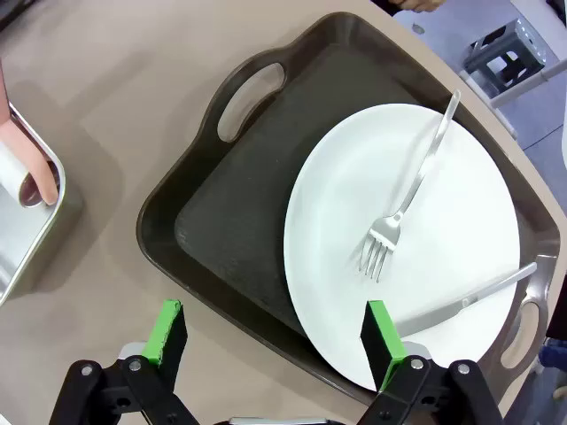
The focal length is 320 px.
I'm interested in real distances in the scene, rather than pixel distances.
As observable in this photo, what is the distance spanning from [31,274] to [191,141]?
16.6 centimetres

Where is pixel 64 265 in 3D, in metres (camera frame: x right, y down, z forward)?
(-0.176, 0.038, 0.212)

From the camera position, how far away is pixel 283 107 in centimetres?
26.4

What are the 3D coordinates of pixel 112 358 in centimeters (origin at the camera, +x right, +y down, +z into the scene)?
(-13.6, 11.1, 21.2)

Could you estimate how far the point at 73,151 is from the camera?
224 mm

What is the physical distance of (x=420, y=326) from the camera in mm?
253

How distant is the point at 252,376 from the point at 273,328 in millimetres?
46

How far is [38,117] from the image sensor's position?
218 mm

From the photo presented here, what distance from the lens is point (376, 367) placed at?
0.365 ft

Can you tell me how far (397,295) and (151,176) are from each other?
221 mm

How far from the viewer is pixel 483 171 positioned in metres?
0.282

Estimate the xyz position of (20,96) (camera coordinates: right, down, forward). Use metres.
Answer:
(-0.252, -0.115, 0.215)

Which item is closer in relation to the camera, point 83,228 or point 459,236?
point 83,228

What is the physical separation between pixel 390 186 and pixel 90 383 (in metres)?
0.250

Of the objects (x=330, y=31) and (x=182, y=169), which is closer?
(x=182, y=169)

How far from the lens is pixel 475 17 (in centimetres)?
153.0

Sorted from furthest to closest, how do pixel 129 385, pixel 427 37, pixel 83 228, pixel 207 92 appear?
pixel 427 37, pixel 207 92, pixel 83 228, pixel 129 385

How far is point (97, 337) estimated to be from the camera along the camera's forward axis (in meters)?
0.212

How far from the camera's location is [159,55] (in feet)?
0.812

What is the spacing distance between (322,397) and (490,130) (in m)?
0.338

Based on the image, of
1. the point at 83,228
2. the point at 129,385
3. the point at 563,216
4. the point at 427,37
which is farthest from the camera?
the point at 427,37

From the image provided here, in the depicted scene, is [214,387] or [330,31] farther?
[330,31]

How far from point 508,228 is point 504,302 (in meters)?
0.078
